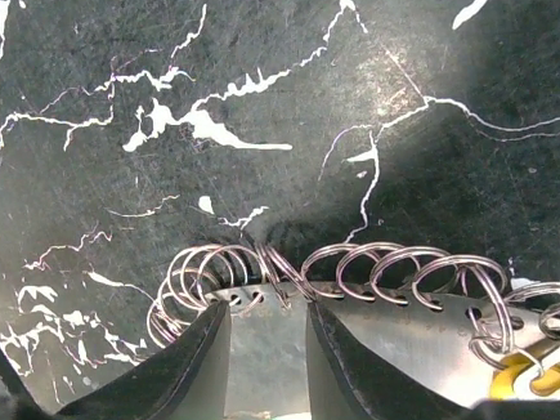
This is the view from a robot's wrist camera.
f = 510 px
Does pixel x=243, y=354 fall at a range of less than 13 cm from the camera? Write 1 for yes and 0 for no.
Answer: 0
Pixel x=101, y=170 vs pixel x=426, y=231: is the first one nearer the camera? Write 1 for yes and 0 for no.
Answer: 0
Depth of pixel x=497, y=108 from the viewer? Roughly is fine. Tell me briefly.
Answer: 12 cm or so.
From this vantage point, how far off is pixel x=457, y=97? Roughly is fine. Tell me briefly.
Answer: Roughly 12 cm from the viewpoint.
Along the viewing direction, how far away is pixel x=264, y=249? Roughly is fine. Tell me briefly.
Answer: Around 16 cm.
